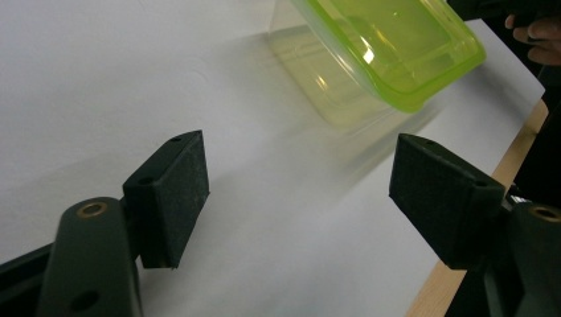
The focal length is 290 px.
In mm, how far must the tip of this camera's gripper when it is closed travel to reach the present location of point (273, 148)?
45

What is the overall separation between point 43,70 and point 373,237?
6.74 inches

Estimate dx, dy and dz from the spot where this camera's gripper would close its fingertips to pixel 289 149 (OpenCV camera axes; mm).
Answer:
(0, 0, 48)

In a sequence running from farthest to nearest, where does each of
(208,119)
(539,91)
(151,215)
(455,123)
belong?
(539,91) → (455,123) → (208,119) → (151,215)

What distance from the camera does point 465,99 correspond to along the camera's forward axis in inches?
11.01

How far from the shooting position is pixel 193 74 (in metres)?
0.150

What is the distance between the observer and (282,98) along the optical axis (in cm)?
17.2

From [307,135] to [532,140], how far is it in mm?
299

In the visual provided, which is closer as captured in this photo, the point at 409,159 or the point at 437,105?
the point at 409,159

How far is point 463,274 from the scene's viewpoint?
171 mm

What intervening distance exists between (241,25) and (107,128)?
0.358 ft

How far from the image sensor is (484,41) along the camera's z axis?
1.258ft

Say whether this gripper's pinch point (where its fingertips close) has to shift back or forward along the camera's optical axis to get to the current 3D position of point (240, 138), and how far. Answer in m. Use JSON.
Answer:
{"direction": "forward", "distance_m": 0.038}

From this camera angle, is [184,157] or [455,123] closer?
[184,157]

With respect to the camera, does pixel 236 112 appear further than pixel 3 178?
Yes

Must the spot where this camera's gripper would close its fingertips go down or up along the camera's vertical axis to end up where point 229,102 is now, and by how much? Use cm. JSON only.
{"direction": "up", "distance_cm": 2.5}

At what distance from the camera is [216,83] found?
0.155 meters

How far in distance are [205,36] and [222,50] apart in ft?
0.043

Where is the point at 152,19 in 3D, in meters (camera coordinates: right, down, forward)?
(-0.070, -0.076, 0.156)

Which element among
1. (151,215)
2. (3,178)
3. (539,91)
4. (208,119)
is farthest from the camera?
(539,91)

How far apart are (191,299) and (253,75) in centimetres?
12.1

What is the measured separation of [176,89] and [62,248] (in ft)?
0.329

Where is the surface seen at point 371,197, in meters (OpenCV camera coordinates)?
(0.052, 0.022, 0.166)

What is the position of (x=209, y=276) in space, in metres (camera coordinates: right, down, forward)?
(-0.027, 0.045, 0.110)

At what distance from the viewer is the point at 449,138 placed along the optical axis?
0.770ft

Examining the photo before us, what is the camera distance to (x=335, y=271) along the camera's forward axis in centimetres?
13.4

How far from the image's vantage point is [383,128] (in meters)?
0.201
